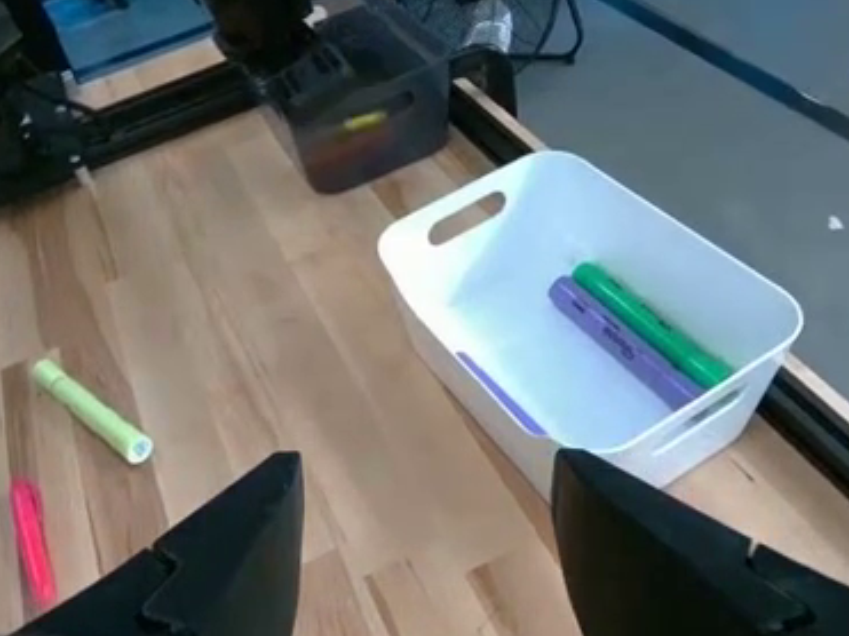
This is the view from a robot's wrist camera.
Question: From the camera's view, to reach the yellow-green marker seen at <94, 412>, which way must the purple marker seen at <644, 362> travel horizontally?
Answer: Left.

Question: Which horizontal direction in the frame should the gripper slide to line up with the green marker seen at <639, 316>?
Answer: Right.

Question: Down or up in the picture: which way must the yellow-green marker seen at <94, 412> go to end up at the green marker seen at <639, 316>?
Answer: Up.

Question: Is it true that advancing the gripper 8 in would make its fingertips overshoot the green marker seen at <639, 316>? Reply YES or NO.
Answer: NO.

